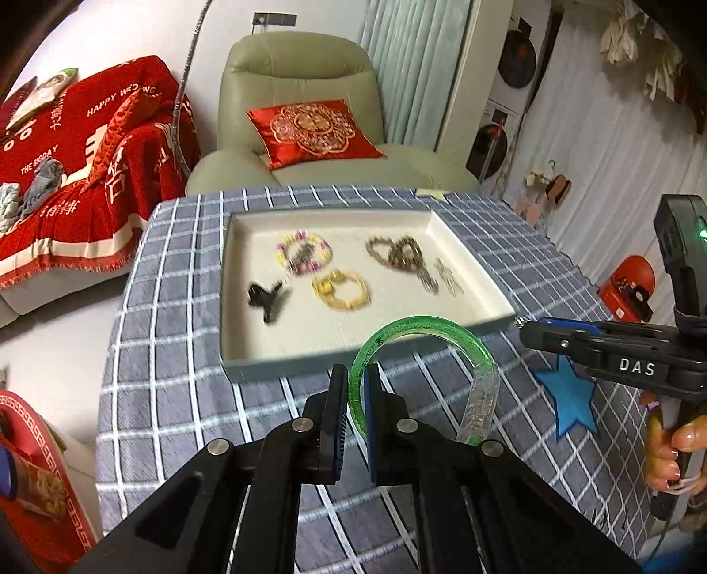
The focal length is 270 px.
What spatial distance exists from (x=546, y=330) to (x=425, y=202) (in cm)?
39.1

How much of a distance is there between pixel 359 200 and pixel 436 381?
0.327 metres

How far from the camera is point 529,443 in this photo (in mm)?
189

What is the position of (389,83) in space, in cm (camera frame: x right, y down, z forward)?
(16.9, -112.7, 106.3)

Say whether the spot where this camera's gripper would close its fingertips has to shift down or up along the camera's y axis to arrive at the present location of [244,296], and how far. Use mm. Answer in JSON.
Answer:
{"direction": "up", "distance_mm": 40}

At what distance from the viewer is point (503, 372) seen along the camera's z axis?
0.241 meters

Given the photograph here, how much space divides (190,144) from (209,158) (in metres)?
0.587

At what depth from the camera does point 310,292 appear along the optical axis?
267 millimetres

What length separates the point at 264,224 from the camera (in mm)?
320

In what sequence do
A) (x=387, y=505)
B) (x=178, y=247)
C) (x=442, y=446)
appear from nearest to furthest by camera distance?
(x=442, y=446), (x=387, y=505), (x=178, y=247)

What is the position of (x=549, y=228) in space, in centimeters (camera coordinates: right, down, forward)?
(167.1, -63.7, 188.1)

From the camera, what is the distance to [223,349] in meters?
0.178

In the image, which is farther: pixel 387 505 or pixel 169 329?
pixel 169 329

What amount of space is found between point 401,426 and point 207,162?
2.719 feet

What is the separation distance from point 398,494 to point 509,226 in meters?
0.542

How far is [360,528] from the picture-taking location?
0.442ft

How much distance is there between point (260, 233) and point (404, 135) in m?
1.161

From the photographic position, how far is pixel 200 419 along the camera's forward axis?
0.167 metres

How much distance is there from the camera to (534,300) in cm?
33.5

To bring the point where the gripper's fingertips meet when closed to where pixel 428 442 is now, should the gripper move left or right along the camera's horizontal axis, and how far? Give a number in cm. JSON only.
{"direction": "right", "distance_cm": 2.1}

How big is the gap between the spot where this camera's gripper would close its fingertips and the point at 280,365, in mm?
77

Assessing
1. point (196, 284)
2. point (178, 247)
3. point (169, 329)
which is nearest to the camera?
point (169, 329)

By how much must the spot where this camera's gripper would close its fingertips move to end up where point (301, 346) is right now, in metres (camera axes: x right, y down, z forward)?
(-0.047, 0.003, 0.094)

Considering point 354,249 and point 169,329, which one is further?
point 354,249

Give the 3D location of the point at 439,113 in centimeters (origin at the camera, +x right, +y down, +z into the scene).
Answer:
(38.8, -88.4, 101.4)

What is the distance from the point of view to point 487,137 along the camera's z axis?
1431mm

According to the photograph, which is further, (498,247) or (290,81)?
(290,81)
